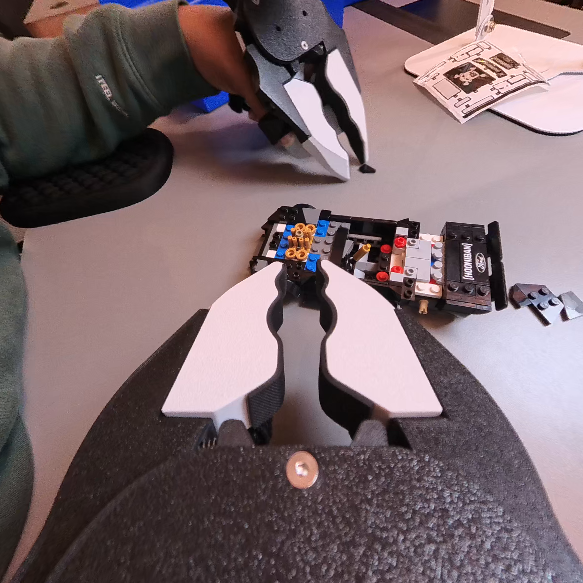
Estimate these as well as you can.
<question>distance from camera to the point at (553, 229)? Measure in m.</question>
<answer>0.192 m</answer>
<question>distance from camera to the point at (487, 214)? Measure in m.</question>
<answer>0.209 m</answer>
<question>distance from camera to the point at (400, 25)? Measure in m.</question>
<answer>0.402 m</answer>
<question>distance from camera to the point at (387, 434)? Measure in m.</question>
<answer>0.064 m</answer>
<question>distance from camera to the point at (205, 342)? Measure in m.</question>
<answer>0.083 m</answer>
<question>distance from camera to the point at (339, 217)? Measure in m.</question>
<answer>0.198 m</answer>
